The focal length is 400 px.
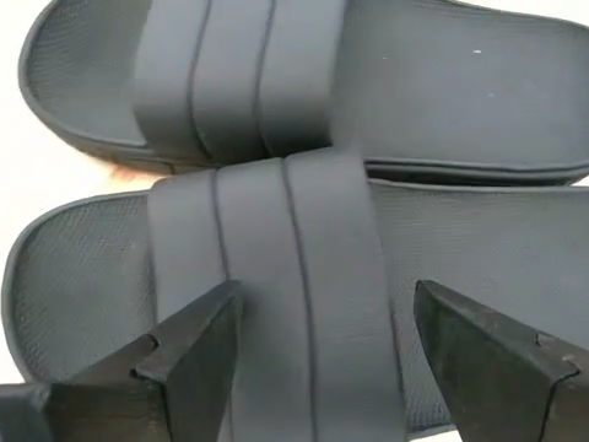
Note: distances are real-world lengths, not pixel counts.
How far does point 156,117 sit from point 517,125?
133mm

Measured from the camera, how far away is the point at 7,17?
0.18 m

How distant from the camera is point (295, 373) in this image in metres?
0.10

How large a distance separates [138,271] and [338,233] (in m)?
0.07

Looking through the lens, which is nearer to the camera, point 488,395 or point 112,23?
point 488,395

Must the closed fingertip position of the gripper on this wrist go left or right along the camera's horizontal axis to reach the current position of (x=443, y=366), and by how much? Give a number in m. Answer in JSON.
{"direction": "right", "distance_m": 0.026}

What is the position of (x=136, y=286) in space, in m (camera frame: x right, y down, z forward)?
(-0.054, 0.023, 0.136)

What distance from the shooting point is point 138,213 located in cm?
14.1

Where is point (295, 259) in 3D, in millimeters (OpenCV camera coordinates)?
(0, 11, 110)

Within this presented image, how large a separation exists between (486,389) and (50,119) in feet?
0.53

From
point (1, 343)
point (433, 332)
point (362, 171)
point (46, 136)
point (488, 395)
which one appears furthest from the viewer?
point (46, 136)

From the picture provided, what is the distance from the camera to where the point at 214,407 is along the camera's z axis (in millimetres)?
83

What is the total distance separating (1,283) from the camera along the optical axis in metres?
0.13

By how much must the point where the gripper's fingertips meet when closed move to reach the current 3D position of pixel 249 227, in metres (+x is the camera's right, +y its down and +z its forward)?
(-0.021, -0.018, 0.003)

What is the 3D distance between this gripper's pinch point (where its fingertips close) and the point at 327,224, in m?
0.02

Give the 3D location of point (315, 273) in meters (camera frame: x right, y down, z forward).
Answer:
(0.006, 0.014, 0.110)

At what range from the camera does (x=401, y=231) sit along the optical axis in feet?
0.45

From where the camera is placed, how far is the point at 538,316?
0.14 m

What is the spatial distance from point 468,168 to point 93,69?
148 mm

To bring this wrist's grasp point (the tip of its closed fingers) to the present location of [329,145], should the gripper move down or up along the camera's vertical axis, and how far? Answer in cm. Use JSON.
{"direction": "up", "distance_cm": 4.6}

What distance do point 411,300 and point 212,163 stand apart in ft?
0.28

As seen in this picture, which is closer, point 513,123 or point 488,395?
point 488,395

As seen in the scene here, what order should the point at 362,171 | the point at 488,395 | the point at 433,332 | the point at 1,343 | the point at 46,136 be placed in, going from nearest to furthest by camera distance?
1. the point at 488,395
2. the point at 433,332
3. the point at 362,171
4. the point at 1,343
5. the point at 46,136

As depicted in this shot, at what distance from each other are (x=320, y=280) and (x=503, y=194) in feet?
0.27

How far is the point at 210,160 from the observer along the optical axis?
0.14 m

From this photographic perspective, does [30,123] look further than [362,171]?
Yes

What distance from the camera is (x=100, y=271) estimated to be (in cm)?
13.6
